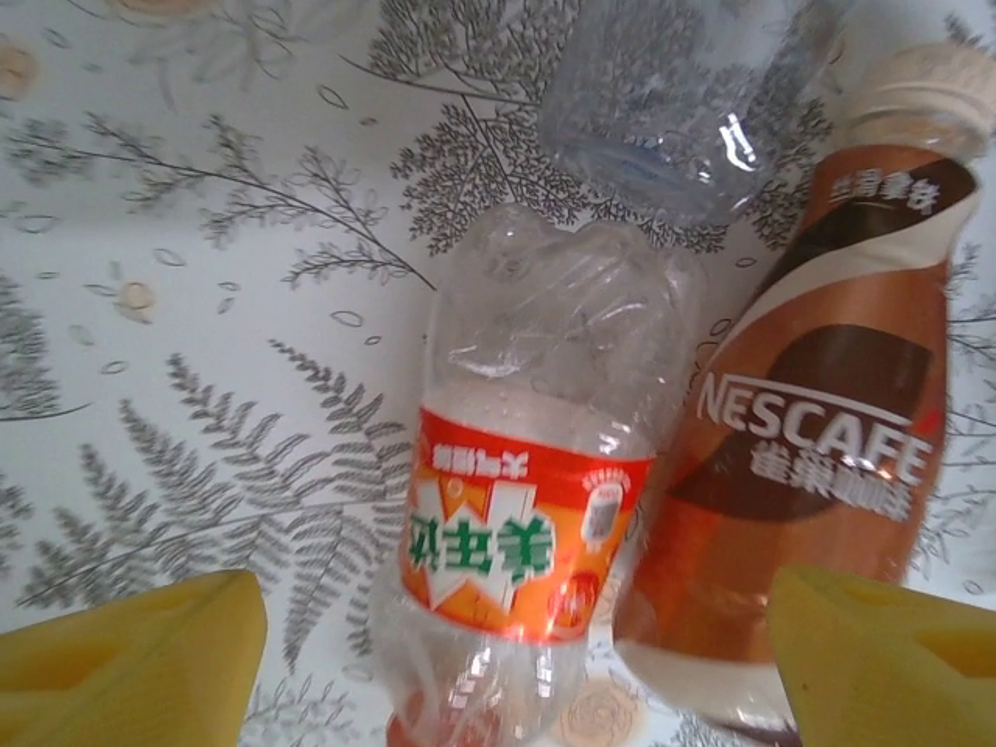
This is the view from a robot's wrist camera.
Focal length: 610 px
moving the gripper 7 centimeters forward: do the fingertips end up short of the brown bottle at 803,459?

nope

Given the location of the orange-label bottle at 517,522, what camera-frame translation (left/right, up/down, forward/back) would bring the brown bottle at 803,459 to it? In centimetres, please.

left: 5.9 centimeters, down: 1.2 centimeters, back: 0.3 centimeters

